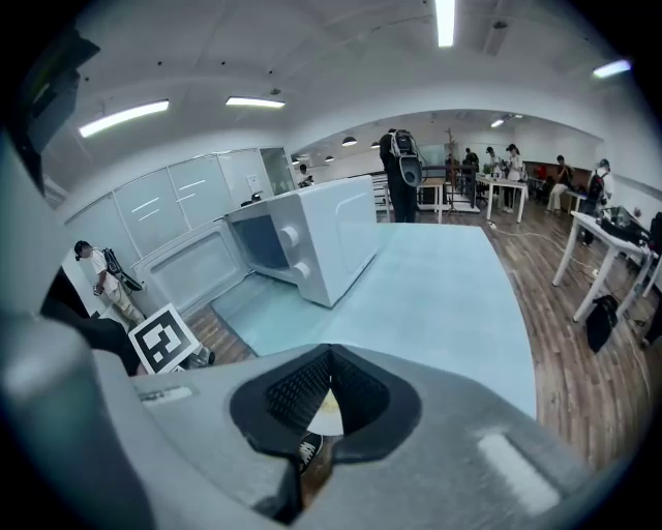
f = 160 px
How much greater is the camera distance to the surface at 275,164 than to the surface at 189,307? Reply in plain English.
That's about 3.164 m.
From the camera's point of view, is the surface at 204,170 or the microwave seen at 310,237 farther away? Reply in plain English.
I think the surface at 204,170.
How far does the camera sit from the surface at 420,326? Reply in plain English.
Depth: 0.262 m.
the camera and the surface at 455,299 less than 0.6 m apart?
Yep
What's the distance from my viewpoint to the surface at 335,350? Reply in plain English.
0.098 m from the camera.
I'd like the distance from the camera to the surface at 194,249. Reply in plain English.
Roughly 0.412 m.
